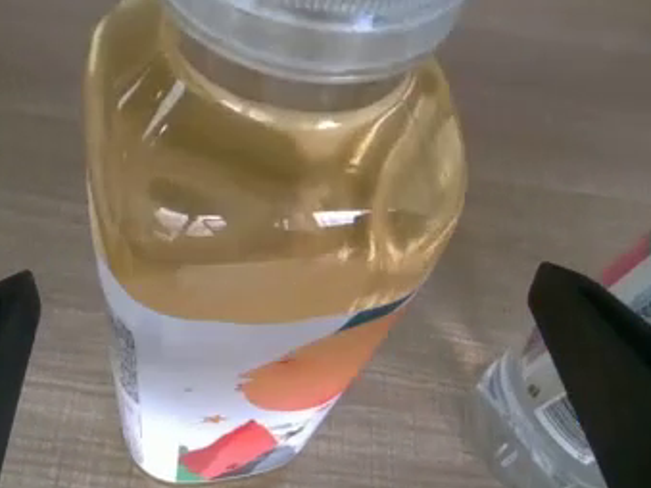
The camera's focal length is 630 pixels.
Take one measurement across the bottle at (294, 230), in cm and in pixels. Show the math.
Actual span ≈ 5.8 cm
Opposite edges: (93, 230), (452, 230)
Span in pixels = 452 − 93 = 359 px
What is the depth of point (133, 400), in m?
0.146
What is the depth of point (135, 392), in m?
0.139
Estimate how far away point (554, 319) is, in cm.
11.2
